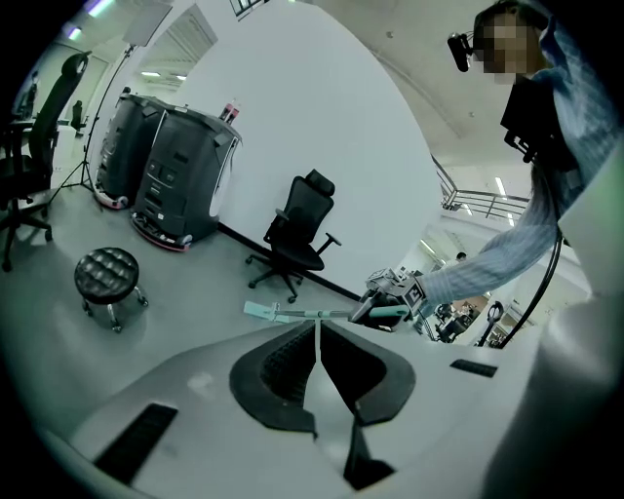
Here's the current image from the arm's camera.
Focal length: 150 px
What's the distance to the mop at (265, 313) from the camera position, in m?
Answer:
Depth: 1.043 m.
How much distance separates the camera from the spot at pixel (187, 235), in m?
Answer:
Its depth is about 0.998 m.
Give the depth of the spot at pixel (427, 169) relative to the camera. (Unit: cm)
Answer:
Close to 151.0 cm.
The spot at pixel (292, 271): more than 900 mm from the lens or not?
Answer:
yes
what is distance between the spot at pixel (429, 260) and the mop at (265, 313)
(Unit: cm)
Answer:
Roughly 687.2 cm.
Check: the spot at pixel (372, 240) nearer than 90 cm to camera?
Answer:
no
